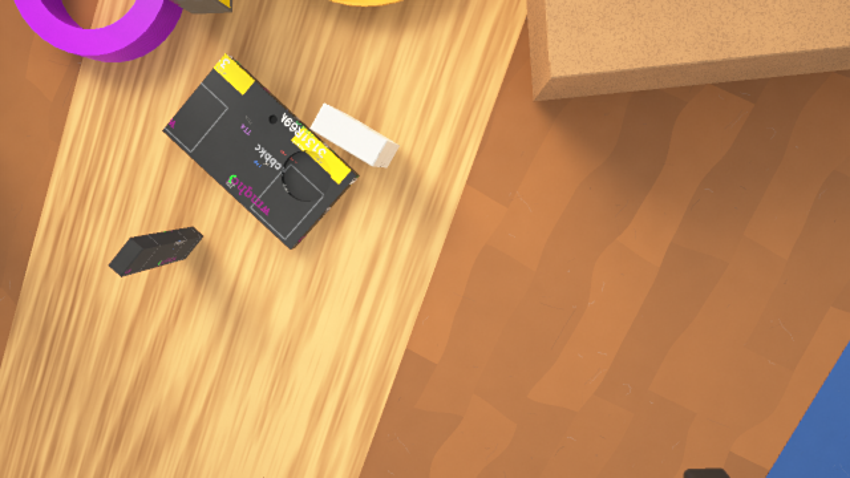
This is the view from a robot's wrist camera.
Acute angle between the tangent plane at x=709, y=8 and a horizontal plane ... 0 deg
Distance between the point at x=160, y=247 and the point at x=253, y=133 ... 9 centimetres
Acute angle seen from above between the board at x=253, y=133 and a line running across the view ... 43 deg
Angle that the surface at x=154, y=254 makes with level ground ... 90 deg
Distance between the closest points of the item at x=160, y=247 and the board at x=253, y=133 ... 4 centimetres
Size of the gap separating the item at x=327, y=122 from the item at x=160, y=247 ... 11 centimetres
